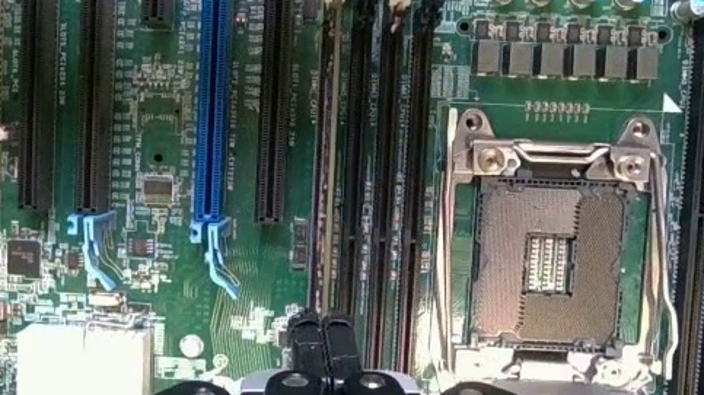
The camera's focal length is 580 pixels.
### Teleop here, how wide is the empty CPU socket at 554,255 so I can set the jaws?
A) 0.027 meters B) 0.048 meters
B)

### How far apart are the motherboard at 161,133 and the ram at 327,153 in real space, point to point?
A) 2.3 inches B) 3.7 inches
A)

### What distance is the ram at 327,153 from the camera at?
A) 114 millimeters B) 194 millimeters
B)

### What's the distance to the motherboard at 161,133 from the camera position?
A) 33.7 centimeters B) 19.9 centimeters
B)

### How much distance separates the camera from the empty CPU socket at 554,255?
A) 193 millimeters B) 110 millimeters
A)

